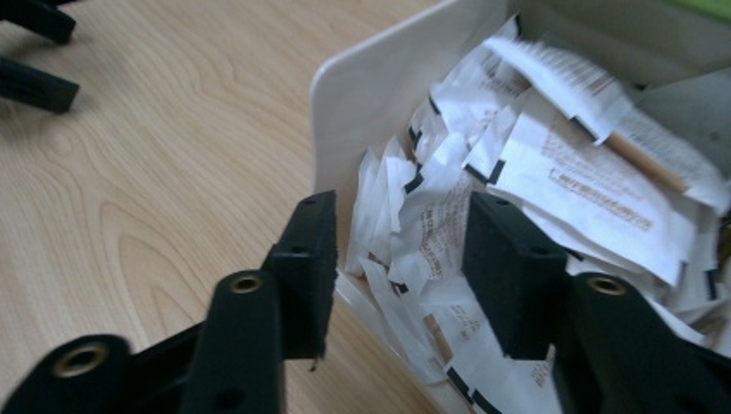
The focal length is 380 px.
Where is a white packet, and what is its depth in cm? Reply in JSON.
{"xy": [568, 176], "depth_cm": 12.1}
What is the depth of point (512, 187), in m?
0.119
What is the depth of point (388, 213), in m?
0.129
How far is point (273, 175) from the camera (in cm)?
22.9
